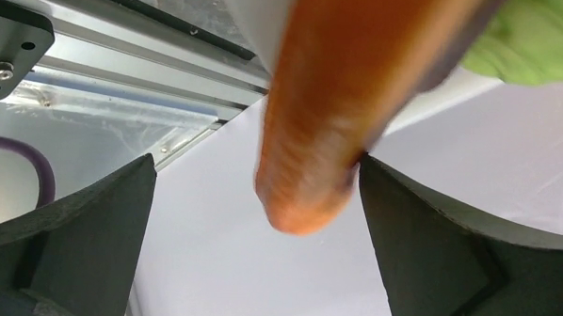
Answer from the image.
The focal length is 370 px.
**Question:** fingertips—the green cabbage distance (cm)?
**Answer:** 10.0 centimeters

